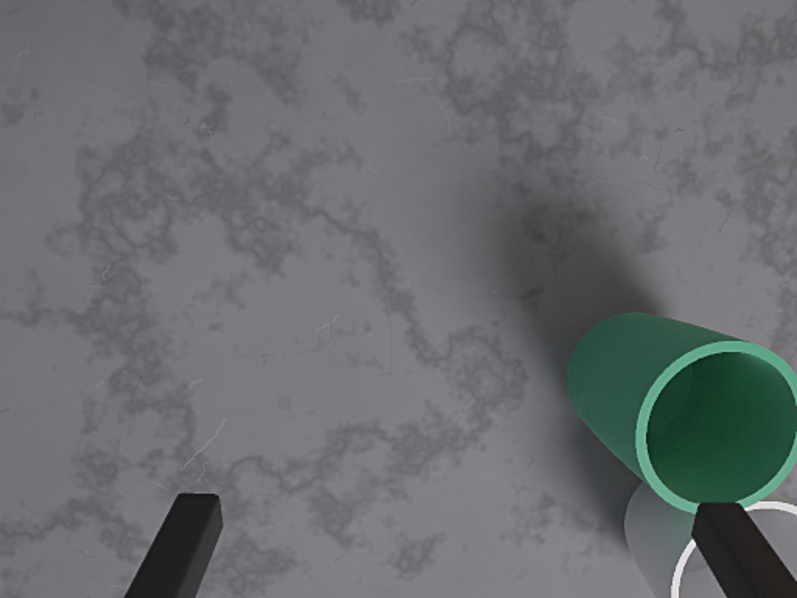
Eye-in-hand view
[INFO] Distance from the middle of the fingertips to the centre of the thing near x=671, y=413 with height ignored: 8.9 cm
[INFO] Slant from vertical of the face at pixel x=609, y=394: 1°
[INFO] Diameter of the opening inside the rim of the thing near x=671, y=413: 4.7 cm
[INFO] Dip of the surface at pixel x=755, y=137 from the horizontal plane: 0°
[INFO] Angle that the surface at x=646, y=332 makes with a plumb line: 1°
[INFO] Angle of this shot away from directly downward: 11°
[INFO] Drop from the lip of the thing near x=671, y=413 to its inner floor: 5.2 cm
